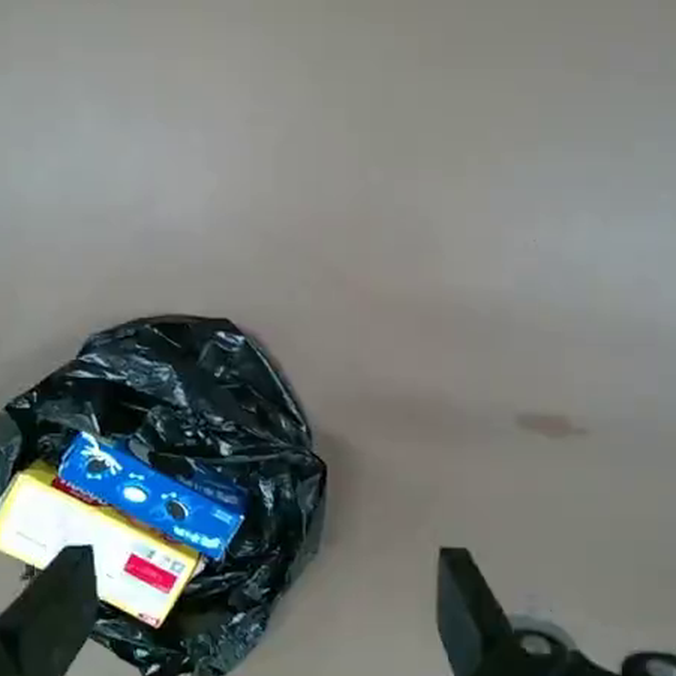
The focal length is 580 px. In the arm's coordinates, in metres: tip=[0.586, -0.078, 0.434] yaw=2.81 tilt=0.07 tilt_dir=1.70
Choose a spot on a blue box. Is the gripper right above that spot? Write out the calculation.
Blue box: pixel (200, 508)
Going straight down, the gripper lands at: (285, 335)
Offset right in the image ≈ -0.083 m
Offset up in the image ≈ -0.160 m
Image right, in the arm's axes = (cos(yaw), sin(yaw)) = (cos(2.81), sin(2.81)) = (-0.946, 0.326)
Image up, in the arm's axes = (-sin(yaw), cos(yaw)) = (-0.326, -0.946)
Move = offset right × image right + offset up × image up = -0.083 × (-0.946, 0.326) + (-0.160) × (-0.326, -0.946) = (0.131, 0.124) m
Goal = tip + move = (0.586, -0.078) + (0.131, 0.124) = (0.717, 0.046) m
Length of the move = √(0.131² + 0.124²) = 0.180 m
Lined up (within 0.02 m)? 0.180 ≥ 0.02, so no
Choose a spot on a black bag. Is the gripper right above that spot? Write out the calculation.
Black bag: pixel (186, 385)
Going straight down, the gripper lands at: (285, 335)
Offset right in the image ≈ -0.083 m
Offset up in the image ≈ -0.029 m
Image right, in the arm's axes = (cos(yaw), sin(yaw)) = (cos(2.81), sin(2.81)) = (-0.946, 0.326)
Image up, in the arm's axes = (-sin(yaw), cos(yaw)) = (-0.326, -0.946)
Move = offset right × image right + offset up × image up = -0.083 × (-0.946, 0.326) + (-0.029) × (-0.326, -0.946) = (0.088, 0.000) m
Goal = tip + move = (0.586, -0.078) + (0.088, 0.000) = (0.674, -0.078) m
Length of the move = √(0.088² + 0.000²) = 0.088 m
Lined up (within 0.02 m)? 0.088 ≥ 0.02, so no
